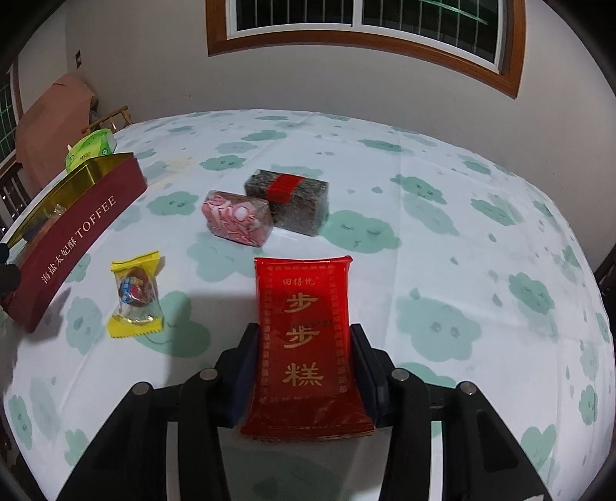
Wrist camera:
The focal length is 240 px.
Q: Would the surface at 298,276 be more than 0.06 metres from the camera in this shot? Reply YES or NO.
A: YES
